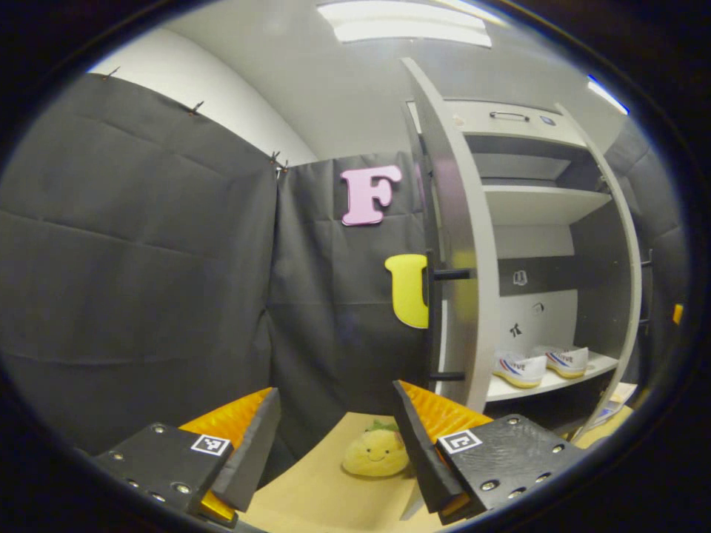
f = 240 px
viewer distance to the point at (345,110) (metres) = 2.10
the point at (259,300) to the point at (512,314) dist (metres) = 1.01
closer to camera (the point at (364,157) vs the point at (256,261)) = point at (256,261)
camera proximity the point at (344,374) vs the point at (264,106) = point at (344,374)
larger camera distance the point at (512,314) or the point at (259,300) = point at (259,300)
3D dist the point at (264,106) to the point at (364,157) (metres) = 1.50
